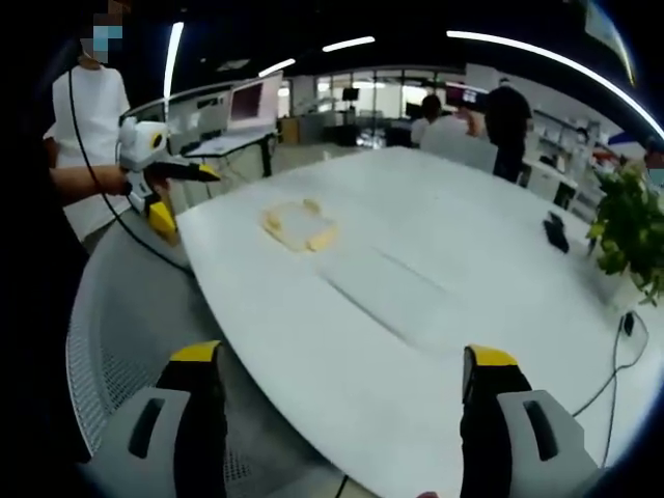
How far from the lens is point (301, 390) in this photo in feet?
0.635

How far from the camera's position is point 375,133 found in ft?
14.921

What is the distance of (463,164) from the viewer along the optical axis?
36.06 inches

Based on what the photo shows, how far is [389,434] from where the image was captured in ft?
0.500

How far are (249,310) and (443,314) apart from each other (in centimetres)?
26.4

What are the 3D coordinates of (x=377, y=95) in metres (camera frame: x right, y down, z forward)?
(0.852, -3.552, 4.096)

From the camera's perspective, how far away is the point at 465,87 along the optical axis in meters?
2.201

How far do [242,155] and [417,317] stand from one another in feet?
3.559

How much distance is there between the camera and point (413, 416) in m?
0.165

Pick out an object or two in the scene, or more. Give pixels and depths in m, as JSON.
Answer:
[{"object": "table", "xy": [436, 270], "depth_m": 0.333}, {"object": "container", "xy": [300, 225], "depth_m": 0.437}]

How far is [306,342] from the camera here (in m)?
0.241

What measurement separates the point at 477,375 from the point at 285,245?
0.361 metres

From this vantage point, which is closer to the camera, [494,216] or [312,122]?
[494,216]

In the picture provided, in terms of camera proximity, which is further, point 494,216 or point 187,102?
point 187,102

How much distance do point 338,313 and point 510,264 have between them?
0.347m

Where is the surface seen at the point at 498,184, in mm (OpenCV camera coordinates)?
(672, -282, 726)

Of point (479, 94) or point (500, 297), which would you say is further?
point (479, 94)

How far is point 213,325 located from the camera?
0.882 ft
